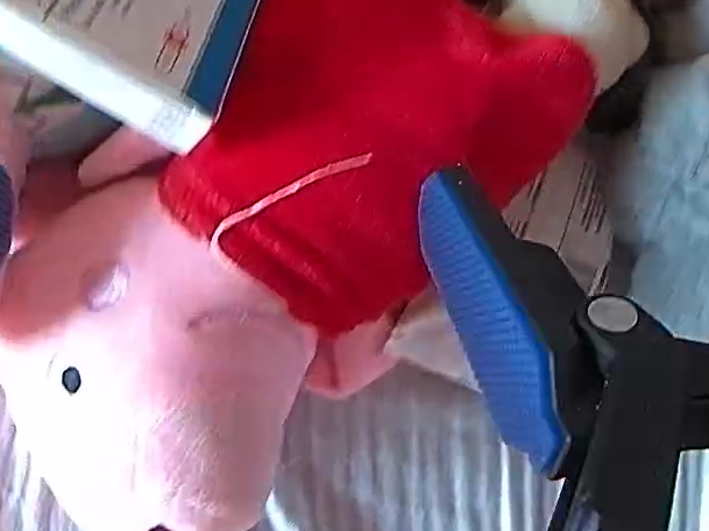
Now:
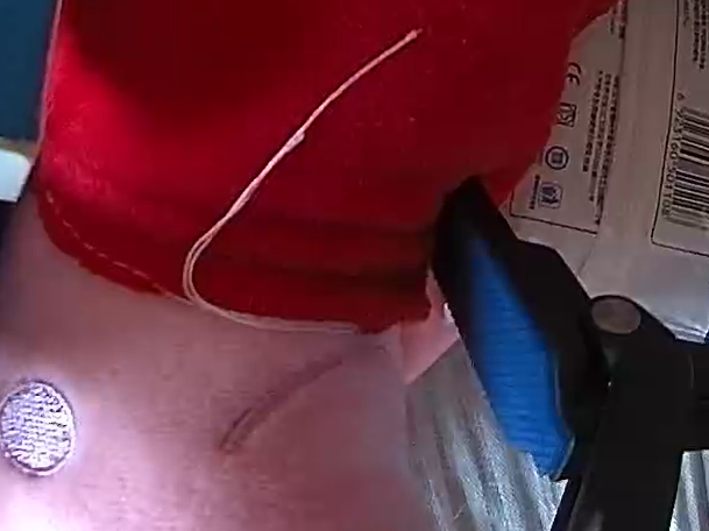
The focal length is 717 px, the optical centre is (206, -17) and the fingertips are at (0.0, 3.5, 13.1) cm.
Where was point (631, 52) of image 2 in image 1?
[537, 213]
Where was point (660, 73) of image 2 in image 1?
[554, 230]
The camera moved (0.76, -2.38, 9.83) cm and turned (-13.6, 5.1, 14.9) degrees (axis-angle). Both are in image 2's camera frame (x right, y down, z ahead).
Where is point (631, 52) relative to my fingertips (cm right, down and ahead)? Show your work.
Same point in image 1: (537, 213)
Lens distortion: large, but it mostly cancels out here
Corrected for the turn = (537, 213) rotated by (13.6, -5.1, -14.9) degrees = (477, -45)
Disparity in x = 477 - 631 = -154 px
Pixels from centre = 477 - 206 = 271 px
Depth = (focal length * move right - pixels from centre * move ahead) / disparity = (717 * 0.76 - 271 * 9.83) / (-154) = (544.92 - 2663.93) / (-154) = -2119.01 / (-154) = 13.8 cm
Right of the camera ≈ 9.4 cm
Down from the camera ≈ 1.5 cm
Offset = (right, down, depth) - fingertips = (9.4, 1.5, 13.8) - (0.0, 3.5, 13.1) = (9.4, -2.0, 0.7) cm
If I closed now, would that point be between the fingertips? no
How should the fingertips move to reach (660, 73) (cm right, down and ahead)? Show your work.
Same point in image 1: (554, 230)
Lens distortion: large, but it mostly cancels out here
Corrected for the turn = (554, 230) rotated by (13.6, -5.1, -14.9) degrees = (494, -34)
Disparity in x = 494 - 660 = -166 px
Pixels from centre = 494 - 206 = 288 px
Depth = (focal length * move right - pixels from centre * move ahead) / disparity = (717 * 0.76 - 288 * 9.83) / (-166) = (544.92 - 2831.04) / (-166) = -2286.12 / (-166) = 13.8 cm
Right of the camera ≈ 10.3 cm
Down from the camera ≈ 2.0 cm
Offset = (right, down, depth) - fingertips = (10.3, 2.0, 13.8) - (0.0, 3.5, 13.1) = (10.3, -1.5, 0.7) cm
If I closed now, would that point be between the fingertips? no
